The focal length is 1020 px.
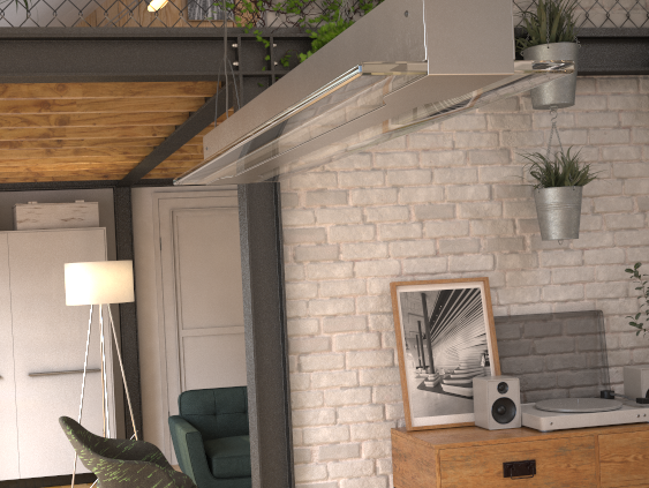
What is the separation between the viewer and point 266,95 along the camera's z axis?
1.87m

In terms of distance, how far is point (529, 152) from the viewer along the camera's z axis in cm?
431

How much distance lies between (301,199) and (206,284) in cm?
477

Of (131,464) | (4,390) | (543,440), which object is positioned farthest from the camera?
(4,390)

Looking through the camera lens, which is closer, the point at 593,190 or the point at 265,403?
the point at 265,403

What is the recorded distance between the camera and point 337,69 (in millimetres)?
1484

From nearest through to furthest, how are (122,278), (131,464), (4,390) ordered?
(131,464) → (122,278) → (4,390)

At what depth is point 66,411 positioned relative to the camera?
25.3ft

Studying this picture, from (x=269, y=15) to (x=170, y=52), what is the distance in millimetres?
426

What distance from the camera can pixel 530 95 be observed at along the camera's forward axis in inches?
164

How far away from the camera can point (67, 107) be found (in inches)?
182

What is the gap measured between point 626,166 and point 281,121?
10.6 feet

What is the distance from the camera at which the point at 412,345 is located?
4040mm

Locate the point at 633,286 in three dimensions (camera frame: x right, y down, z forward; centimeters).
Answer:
(129, 18, 443)

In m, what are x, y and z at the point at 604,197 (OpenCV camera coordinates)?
(1.16, -0.19, 4.41)

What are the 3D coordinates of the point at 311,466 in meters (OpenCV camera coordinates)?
(-0.05, 0.87, 3.98)

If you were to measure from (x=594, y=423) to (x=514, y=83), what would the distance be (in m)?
2.83

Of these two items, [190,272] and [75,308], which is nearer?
[75,308]

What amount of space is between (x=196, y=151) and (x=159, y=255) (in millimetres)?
2155

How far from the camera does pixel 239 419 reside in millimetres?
7204

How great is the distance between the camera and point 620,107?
14.6 feet

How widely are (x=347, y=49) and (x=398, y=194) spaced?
8.89 feet

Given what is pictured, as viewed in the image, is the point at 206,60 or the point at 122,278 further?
the point at 122,278
